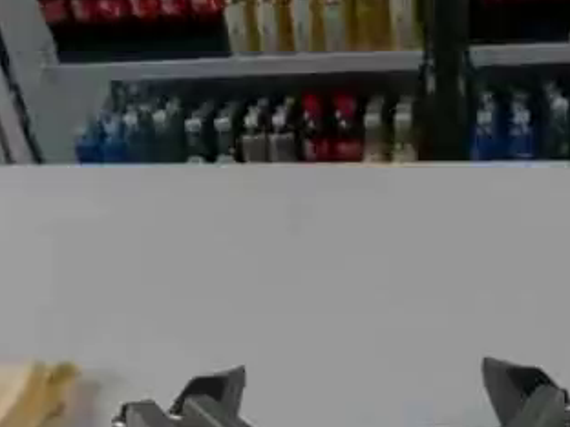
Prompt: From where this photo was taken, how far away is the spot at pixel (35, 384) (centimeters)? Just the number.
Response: 36.3

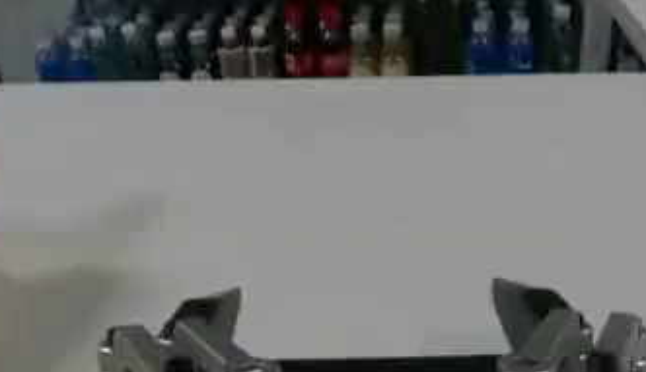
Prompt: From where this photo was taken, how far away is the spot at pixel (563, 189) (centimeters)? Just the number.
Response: 42.1

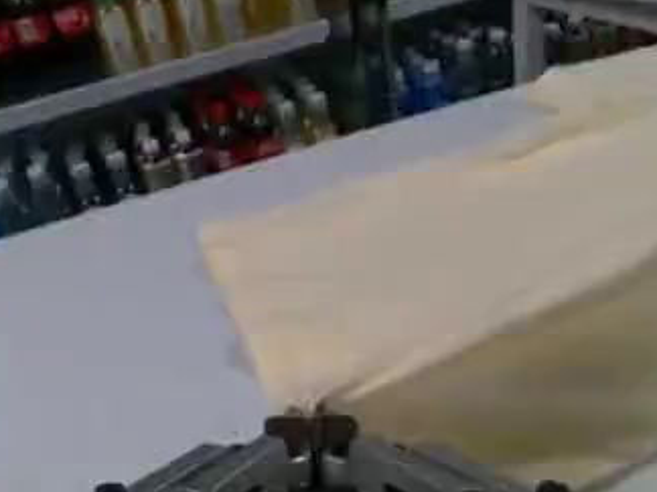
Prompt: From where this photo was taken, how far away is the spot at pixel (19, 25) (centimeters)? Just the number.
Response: 114.6

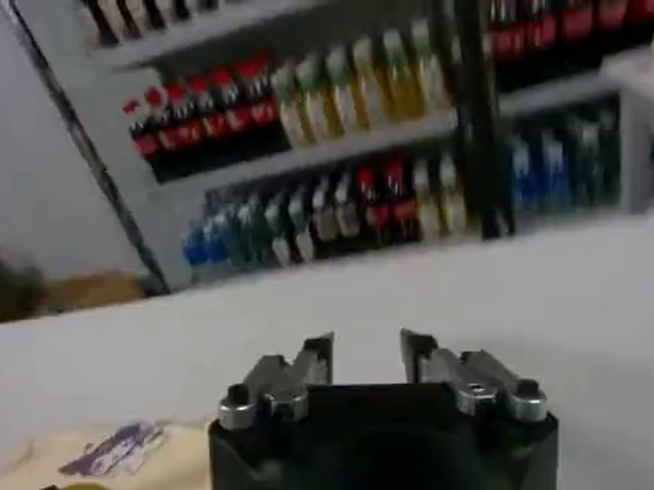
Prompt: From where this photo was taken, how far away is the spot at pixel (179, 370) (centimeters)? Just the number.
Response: 36.1

